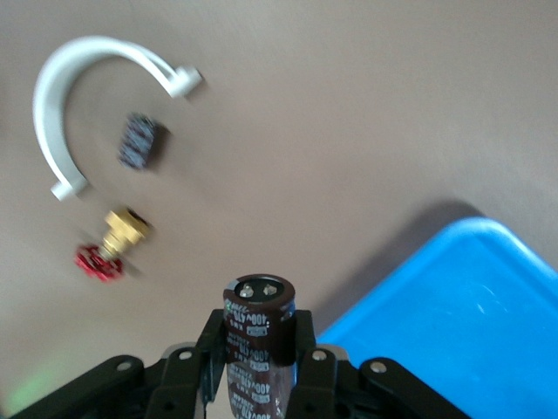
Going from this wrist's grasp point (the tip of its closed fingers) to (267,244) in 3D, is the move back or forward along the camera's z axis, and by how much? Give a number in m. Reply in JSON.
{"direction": "forward", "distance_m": 0.188}

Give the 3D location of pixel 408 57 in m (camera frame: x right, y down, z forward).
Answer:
(0.104, -0.128, 0.276)

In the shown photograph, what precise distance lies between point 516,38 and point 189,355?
1.040 ft

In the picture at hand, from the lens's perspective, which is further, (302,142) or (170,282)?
(170,282)

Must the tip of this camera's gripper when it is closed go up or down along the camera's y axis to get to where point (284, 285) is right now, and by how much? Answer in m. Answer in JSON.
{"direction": "up", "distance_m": 0.030}

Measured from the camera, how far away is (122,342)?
0.431 meters

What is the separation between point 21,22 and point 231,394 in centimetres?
38.7

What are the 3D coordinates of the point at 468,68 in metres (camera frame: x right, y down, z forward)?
(0.152, -0.117, 0.272)

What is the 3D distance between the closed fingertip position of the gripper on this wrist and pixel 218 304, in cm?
23.5

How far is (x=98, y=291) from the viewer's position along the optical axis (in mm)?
411

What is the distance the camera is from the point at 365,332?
0.363m

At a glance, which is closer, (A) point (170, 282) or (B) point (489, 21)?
(B) point (489, 21)

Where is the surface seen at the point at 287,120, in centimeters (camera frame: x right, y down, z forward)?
(0.5, -8.4, 30.9)

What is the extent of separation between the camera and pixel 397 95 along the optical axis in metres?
0.287

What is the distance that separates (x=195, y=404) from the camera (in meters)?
0.086

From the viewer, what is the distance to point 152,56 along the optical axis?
30.6 cm

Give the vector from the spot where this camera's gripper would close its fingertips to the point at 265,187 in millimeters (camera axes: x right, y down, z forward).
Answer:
(-6, -88, 168)

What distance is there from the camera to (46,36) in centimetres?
32.1

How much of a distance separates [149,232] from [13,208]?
0.562 feet

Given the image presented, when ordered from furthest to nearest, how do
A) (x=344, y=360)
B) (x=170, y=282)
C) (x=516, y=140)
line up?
(x=170, y=282), (x=516, y=140), (x=344, y=360)

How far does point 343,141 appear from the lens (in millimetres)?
307

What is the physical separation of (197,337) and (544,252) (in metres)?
0.375

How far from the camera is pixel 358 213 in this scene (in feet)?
1.068

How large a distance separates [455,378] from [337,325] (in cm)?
15.4

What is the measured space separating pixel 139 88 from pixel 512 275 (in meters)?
0.397

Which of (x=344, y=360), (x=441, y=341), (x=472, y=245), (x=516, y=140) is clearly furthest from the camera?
(x=441, y=341)

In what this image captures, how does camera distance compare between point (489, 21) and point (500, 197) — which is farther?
point (500, 197)
